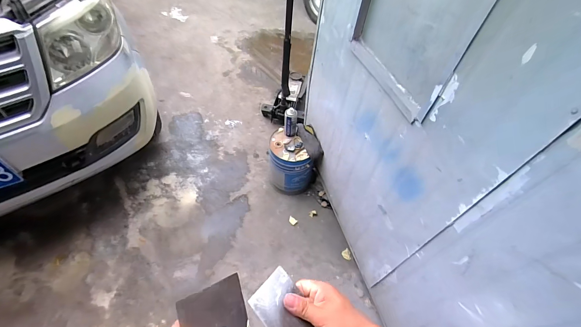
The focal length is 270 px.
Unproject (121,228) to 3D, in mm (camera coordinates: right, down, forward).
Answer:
(-985, 376, 1593)

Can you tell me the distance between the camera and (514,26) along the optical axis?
18.72 inches

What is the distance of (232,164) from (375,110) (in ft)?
4.052

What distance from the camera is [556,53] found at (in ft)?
1.414

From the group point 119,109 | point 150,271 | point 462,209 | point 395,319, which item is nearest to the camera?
point 462,209

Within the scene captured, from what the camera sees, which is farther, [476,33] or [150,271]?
[150,271]

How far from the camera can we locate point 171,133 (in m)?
2.062

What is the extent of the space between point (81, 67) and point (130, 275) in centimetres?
102.3

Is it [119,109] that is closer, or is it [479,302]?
[479,302]

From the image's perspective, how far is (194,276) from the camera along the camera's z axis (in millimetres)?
1450

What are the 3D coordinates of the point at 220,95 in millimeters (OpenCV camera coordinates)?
(-636, -616, 2470)

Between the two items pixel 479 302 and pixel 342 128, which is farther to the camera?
pixel 342 128

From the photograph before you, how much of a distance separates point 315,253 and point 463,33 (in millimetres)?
1321

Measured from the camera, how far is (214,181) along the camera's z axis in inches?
73.00

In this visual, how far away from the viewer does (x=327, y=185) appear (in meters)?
1.609

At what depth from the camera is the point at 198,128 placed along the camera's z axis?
2129mm

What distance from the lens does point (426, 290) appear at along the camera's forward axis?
0.904 meters

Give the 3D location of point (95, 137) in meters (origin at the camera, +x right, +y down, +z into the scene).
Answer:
(-0.884, -0.118, 1.241)

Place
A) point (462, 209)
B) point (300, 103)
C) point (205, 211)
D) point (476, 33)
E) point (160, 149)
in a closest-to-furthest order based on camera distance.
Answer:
point (476, 33) < point (462, 209) < point (205, 211) < point (160, 149) < point (300, 103)

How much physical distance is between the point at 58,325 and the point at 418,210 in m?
1.684

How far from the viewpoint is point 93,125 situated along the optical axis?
120.0 centimetres

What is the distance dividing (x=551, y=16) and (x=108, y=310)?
1.852m

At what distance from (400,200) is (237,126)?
58.87 inches
